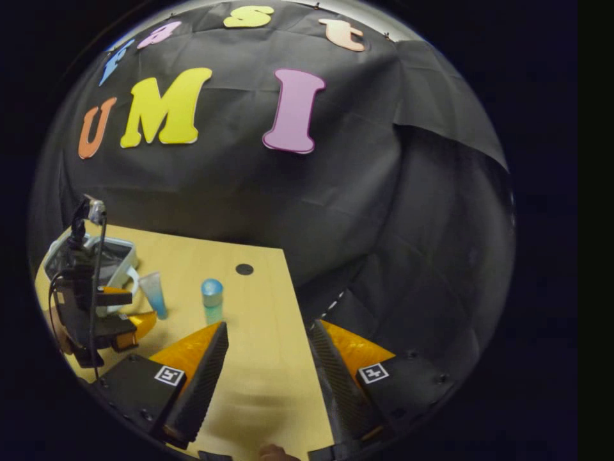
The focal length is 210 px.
Which of pixel [405, 212] and pixel [308, 366] is at the front, depth-wise? Answer: Pixel [308, 366], it seems.
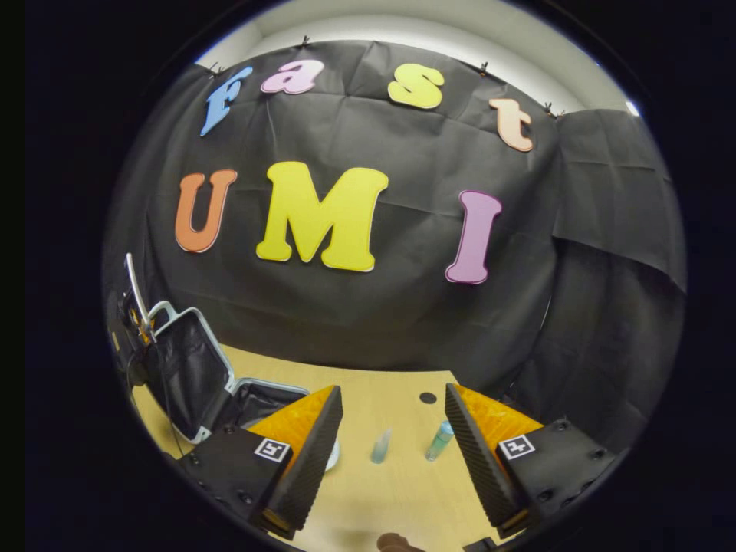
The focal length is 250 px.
Which of pixel [395, 374] and pixel [449, 236] is at the front, depth-wise? Answer: Pixel [449, 236], it seems.
